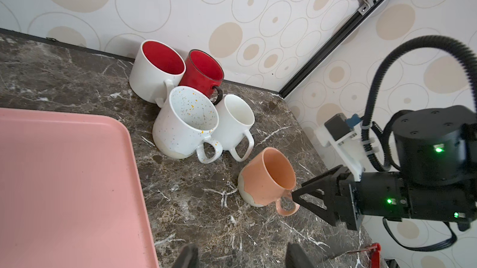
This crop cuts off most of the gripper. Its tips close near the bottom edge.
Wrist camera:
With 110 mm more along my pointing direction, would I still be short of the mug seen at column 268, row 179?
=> Yes
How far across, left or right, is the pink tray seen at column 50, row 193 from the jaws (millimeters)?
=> 220 mm to the left to line up with the pink tray seen at column 50, row 193.
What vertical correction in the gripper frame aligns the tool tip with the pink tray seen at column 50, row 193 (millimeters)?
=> The up/down offset of the pink tray seen at column 50, row 193 from the tool axis, in the tool frame, is 68 mm down.
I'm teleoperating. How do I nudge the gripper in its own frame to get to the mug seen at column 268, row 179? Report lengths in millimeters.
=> Using the gripper's own axes, the move from the fingertips to the mug seen at column 268, row 179 is 50 mm to the right, 129 mm down and 230 mm forward.
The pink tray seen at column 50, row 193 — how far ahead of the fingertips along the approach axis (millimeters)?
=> 123 mm along the approach axis.
